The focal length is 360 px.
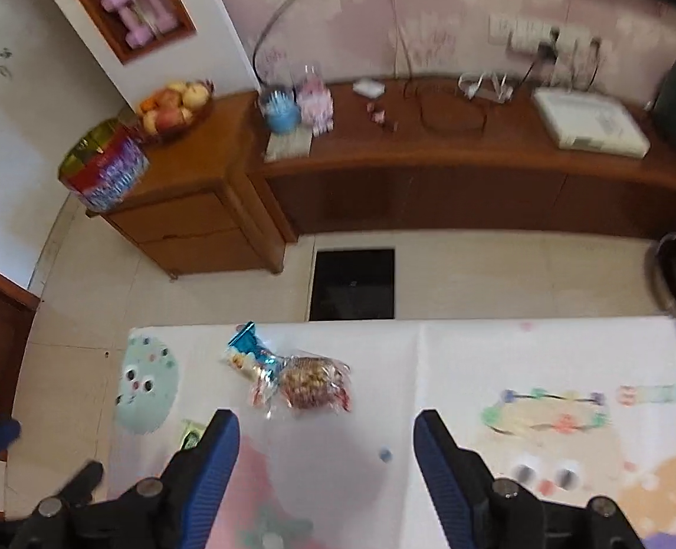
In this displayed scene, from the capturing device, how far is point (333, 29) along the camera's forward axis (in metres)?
0.912

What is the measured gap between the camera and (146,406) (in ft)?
1.130

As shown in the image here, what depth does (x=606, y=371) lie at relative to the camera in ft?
0.880

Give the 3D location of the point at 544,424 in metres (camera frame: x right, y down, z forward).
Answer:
(0.185, 0.126, 0.262)

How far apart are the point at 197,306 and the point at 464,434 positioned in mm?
1101

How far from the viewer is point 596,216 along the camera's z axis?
3.052ft

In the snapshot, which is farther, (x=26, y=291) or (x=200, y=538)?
(x=26, y=291)

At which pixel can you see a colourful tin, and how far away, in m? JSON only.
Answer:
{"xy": [107, 173], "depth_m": 0.761}

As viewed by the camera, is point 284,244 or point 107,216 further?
point 284,244

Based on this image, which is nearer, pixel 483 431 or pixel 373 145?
pixel 483 431

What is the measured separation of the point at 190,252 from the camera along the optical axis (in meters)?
1.109

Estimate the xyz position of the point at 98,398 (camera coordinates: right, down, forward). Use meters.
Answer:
(-0.919, 0.446, 1.099)

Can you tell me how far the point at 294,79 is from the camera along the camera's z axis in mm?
944

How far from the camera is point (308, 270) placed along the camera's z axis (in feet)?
3.853

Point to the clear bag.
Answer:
(315,385)

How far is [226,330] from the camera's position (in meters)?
0.370

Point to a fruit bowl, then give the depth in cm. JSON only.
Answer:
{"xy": [174, 105], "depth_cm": 84.1}

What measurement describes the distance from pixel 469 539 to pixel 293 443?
0.878 ft

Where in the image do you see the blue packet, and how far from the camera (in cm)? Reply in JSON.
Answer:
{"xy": [246, 355], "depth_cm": 32.6}

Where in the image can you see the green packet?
(192, 434)

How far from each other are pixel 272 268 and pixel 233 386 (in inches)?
33.55

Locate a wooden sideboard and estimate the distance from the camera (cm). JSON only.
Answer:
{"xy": [472, 175], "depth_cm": 88.3}

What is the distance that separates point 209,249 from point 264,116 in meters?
0.447
